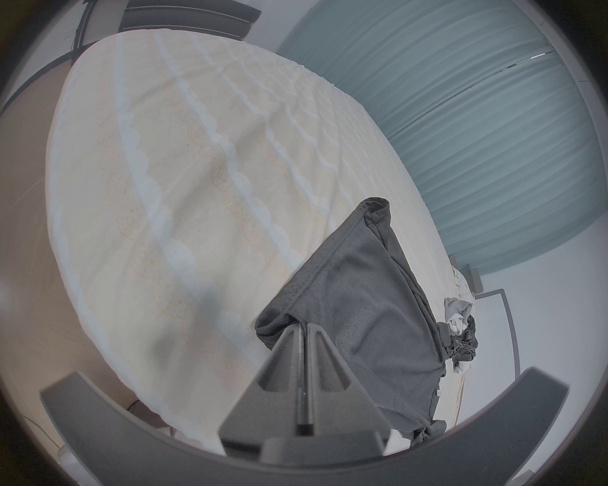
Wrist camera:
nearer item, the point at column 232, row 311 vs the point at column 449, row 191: point at column 232, row 311
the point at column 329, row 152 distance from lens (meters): 0.25
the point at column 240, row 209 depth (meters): 0.13
